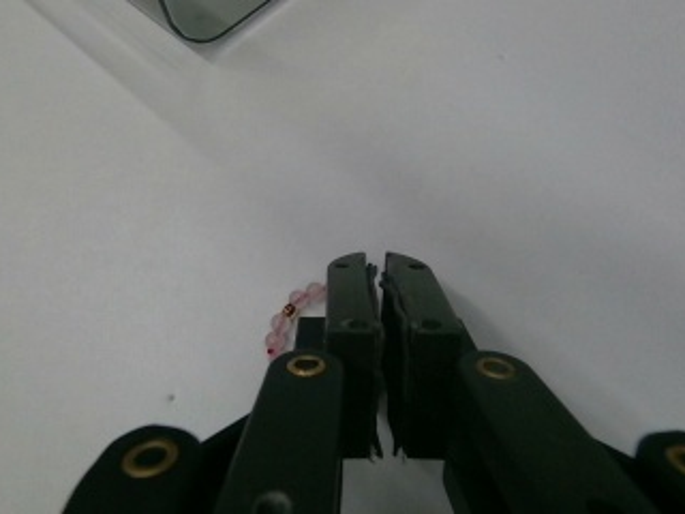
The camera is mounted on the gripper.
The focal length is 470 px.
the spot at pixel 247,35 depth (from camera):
15.2 cm.
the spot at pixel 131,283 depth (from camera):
11.7 cm.
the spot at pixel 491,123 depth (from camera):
13.6 cm.
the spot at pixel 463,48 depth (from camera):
14.8 cm.
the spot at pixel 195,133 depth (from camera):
13.6 cm.
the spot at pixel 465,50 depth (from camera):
14.8 cm.
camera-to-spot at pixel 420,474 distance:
8.5 cm.
